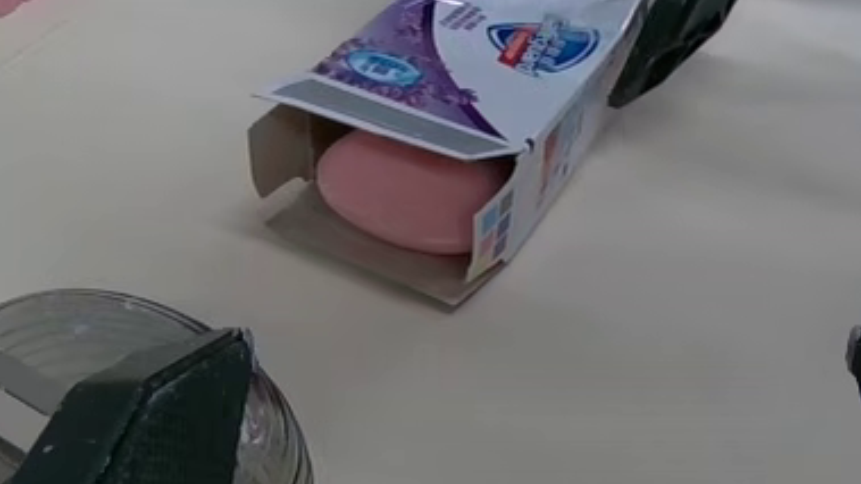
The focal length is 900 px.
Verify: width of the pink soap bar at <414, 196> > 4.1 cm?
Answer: Nope.
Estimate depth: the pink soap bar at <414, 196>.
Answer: Approximately 199 mm.
